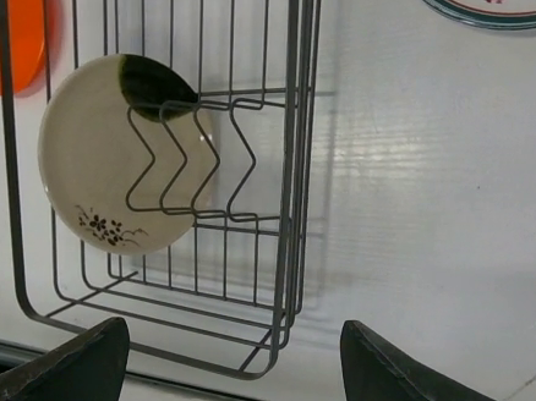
Forward distance along the gripper's axis, fingertips to the rack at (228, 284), in metres? Roughly is fine. -> Estimated 0.19 metres.
Estimate the left/right move needed to align the gripper with the cream plate at (94, 155). I need it in metres. Roughly is fine. -> Should be 0.11 metres to the left.
Which way should I jog the tool to line it up with the rack, left or right? -> Confirmed: left.
